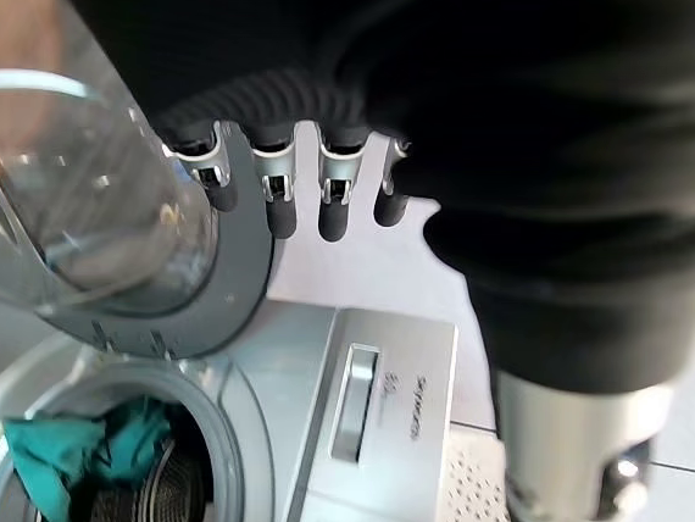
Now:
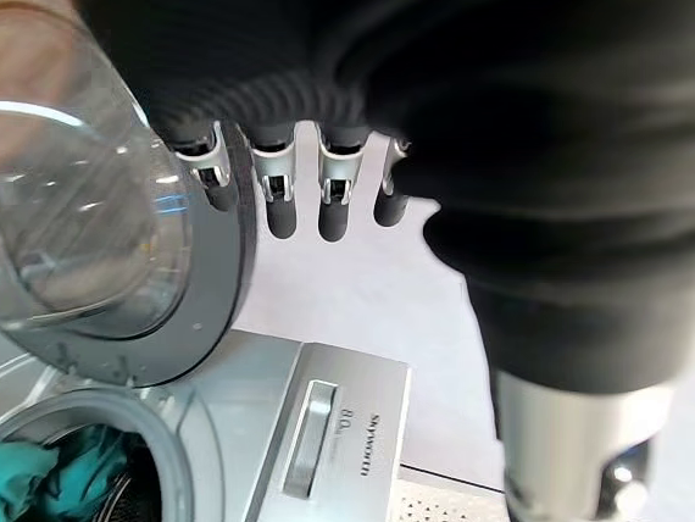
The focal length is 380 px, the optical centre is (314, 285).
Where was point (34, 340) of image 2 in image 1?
[68, 321]
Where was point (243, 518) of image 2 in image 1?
[293, 483]
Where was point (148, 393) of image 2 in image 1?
[186, 365]
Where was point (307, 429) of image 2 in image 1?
[351, 395]
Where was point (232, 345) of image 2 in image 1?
[267, 315]
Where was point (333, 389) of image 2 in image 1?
[374, 353]
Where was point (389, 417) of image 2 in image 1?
[436, 380]
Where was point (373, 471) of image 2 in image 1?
[423, 435]
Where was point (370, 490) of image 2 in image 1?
[420, 454]
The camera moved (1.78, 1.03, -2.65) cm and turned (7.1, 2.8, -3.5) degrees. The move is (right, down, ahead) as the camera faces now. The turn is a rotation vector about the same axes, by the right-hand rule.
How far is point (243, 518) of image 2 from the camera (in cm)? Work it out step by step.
Same point in image 1: (293, 483)
Lens distortion: small
Corrected for the turn = (293, 483) rotated by (-7.1, -2.8, 3.5) degrees = (257, 546)
Disparity in y = 546 - 518 = 28 px
Pixels from centre = 546 - 285 = 261 px
Depth = (focal length * move down - pixels from centre * move ahead) / disparity = (380 * 1.03 - 261 * (-2.65)) / 28 = (391.4 - (-691.65)) / 28 = 1083.05 / 28 = 38.7 cm
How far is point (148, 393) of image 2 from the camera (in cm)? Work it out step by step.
Same point in image 1: (186, 365)
Lens distortion: small
Corrected for the turn = (186, 365) rotated by (-7.1, -2.8, 3.5) degrees = (154, 409)
Disparity in y = 409 - 393 = 16 px
Pixels from centre = 409 - 285 = 124 px
Depth = (focal length * move down - pixels from centre * move ahead) / disparity = (380 * 1.03 - 124 * (-2.65)) / 16 = (391.4 - (-328.6)) / 16 = 720 / 16 = 45.0 cm
